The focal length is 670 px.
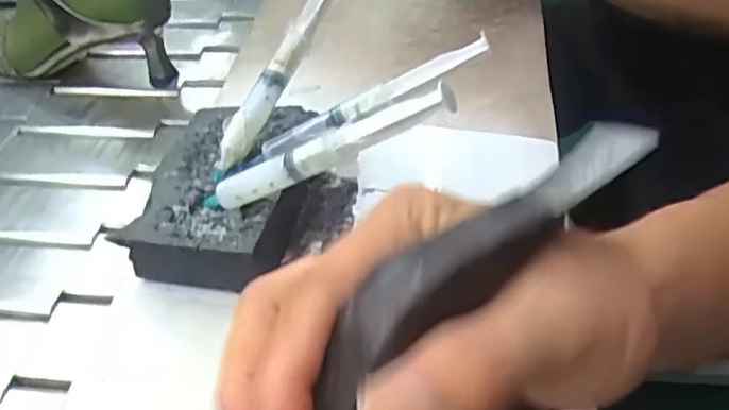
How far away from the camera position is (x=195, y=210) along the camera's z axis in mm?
371

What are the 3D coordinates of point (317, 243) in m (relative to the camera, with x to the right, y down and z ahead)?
(-0.027, 0.022, 0.387)

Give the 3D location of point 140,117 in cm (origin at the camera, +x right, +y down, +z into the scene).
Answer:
(-20.6, -8.1, 61.4)

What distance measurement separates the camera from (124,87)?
646 millimetres

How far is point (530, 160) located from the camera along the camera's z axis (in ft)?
1.52

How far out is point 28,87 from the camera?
25.42 inches

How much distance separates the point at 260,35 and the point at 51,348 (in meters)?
0.31

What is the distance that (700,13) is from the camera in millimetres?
504

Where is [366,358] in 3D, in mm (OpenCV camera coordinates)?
(0, 38, 164)

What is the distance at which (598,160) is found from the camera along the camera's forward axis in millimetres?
201

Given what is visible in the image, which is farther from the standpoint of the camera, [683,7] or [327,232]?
[683,7]

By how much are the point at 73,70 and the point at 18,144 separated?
11.1cm

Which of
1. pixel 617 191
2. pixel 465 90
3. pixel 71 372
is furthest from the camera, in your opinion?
pixel 617 191

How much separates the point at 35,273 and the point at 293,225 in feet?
0.64

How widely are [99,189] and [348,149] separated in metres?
0.29

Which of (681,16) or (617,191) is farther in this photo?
(617,191)

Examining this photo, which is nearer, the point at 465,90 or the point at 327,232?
the point at 327,232

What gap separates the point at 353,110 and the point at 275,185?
0.195ft

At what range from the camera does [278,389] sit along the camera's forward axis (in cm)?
16.6

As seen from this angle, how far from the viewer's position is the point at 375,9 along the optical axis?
58.9 cm

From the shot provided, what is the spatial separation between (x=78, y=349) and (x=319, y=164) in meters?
0.20

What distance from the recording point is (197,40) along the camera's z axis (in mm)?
689

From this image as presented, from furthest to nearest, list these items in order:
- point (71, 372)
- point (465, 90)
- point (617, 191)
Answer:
point (617, 191)
point (465, 90)
point (71, 372)
